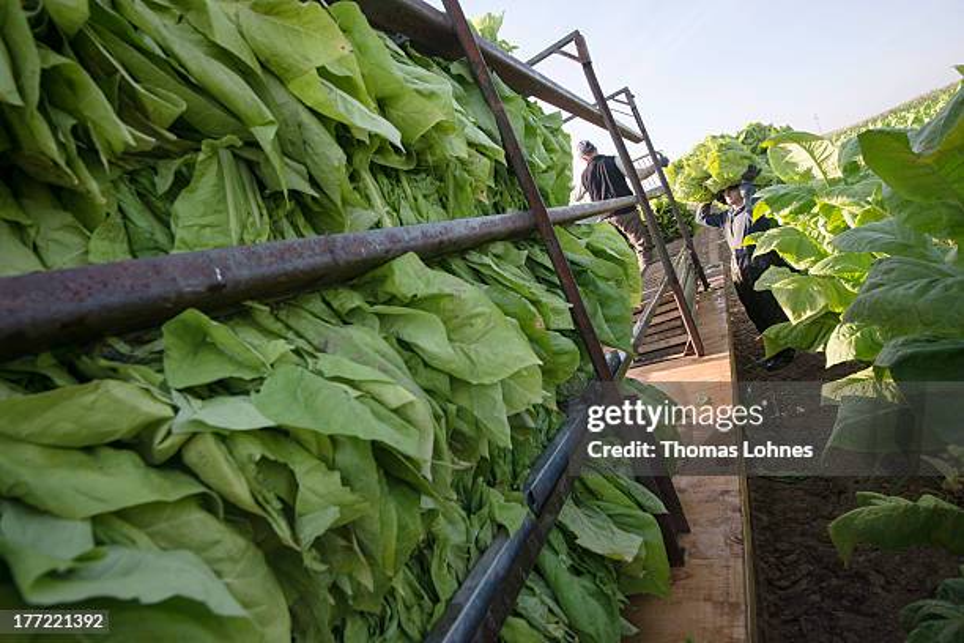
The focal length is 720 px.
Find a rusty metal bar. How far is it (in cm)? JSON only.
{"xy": [641, 197], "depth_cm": 395.4}
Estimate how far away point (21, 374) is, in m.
1.519
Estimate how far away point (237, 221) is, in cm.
171.9
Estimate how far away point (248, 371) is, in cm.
161.9
